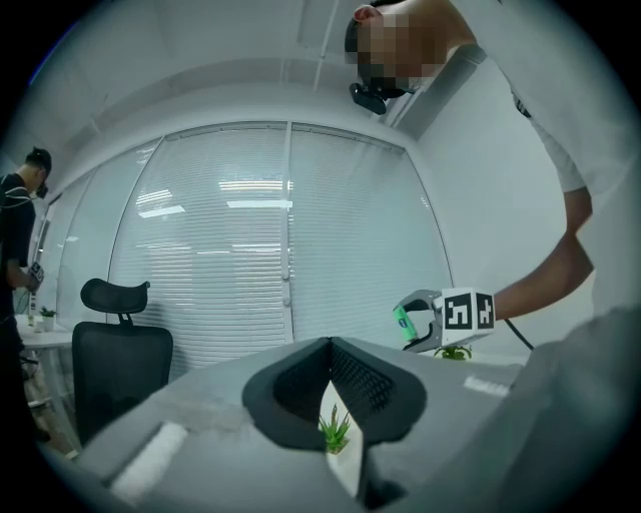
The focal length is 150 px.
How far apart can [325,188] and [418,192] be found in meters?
0.73

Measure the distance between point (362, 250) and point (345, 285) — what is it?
0.649 ft

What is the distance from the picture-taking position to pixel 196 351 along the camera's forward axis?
1.565 ft

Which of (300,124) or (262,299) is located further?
(300,124)

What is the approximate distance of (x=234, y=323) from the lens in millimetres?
550

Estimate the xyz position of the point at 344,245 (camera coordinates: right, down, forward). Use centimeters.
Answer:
(10.7, -5.9, 73.8)

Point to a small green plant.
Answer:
[336, 428]

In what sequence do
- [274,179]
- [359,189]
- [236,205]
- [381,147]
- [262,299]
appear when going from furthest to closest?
1. [381,147]
2. [359,189]
3. [274,179]
4. [236,205]
5. [262,299]

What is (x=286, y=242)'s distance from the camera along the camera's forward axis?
67.7cm

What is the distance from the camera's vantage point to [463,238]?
2.685 feet

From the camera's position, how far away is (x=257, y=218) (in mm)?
676

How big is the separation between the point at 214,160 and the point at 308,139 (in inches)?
24.57

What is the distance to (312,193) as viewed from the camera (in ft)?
2.54

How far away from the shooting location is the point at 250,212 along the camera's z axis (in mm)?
675

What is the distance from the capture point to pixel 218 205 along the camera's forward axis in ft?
2.12

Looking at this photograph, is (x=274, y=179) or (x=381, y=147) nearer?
(x=274, y=179)

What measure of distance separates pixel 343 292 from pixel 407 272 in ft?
1.31

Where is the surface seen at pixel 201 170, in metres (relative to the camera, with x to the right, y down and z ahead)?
(-0.697, -0.505, 0.666)
